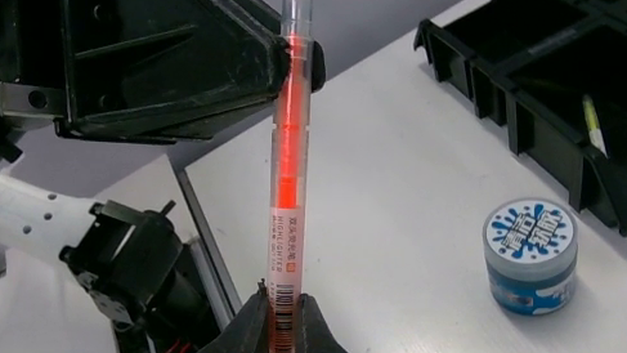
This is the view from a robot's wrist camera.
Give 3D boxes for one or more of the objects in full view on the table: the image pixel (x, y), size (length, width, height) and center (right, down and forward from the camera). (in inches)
blue jar: [531, 245], [2.5, 2.4, 2.8], [6.5, 2.6, 15.1] in

